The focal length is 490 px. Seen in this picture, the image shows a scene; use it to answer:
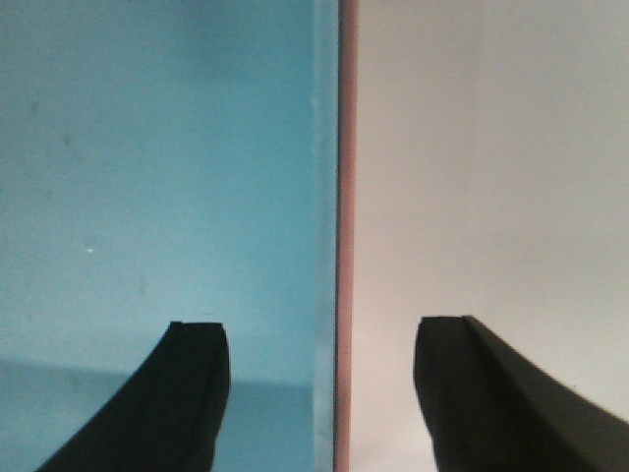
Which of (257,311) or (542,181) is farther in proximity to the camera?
(257,311)

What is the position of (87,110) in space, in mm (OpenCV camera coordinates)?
(-95, -47, 210)

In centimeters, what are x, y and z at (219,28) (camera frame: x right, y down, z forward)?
(-3.5, -7.4, 18.9)

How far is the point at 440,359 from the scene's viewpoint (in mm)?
100

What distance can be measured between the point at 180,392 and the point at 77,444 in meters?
0.018

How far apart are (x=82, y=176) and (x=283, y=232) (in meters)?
0.092

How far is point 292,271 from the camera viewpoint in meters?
0.229

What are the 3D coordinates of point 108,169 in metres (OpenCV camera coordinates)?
(-0.088, -0.022, 0.214)

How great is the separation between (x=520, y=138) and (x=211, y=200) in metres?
0.130

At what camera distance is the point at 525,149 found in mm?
197

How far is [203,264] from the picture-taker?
219mm

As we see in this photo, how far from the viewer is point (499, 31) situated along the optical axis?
187 millimetres

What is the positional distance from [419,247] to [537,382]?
5.29 inches

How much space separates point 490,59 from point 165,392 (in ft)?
0.552

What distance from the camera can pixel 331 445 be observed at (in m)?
0.189

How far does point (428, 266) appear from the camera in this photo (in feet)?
0.718

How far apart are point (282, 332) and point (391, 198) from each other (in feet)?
0.267

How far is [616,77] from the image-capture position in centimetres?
18.4

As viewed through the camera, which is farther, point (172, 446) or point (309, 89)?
point (309, 89)

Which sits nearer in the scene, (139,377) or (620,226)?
(139,377)

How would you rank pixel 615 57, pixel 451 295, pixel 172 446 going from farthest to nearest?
1. pixel 451 295
2. pixel 615 57
3. pixel 172 446

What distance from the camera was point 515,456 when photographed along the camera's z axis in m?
0.074

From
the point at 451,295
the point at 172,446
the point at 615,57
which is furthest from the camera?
the point at 451,295
